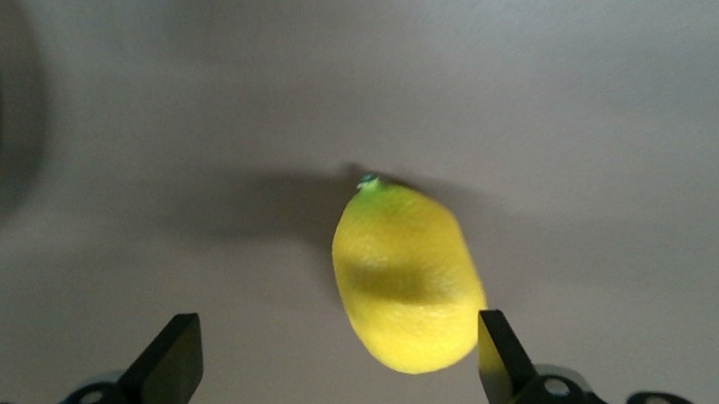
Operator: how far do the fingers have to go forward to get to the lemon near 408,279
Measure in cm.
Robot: Along the tool axis, the lemon near 408,279 sits beyond the tool tip by 1.3 centimetres.
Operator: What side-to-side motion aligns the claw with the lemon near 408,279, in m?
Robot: Measured sideways from the fingers, the position of the lemon near 408,279 is 0.025 metres to the right.
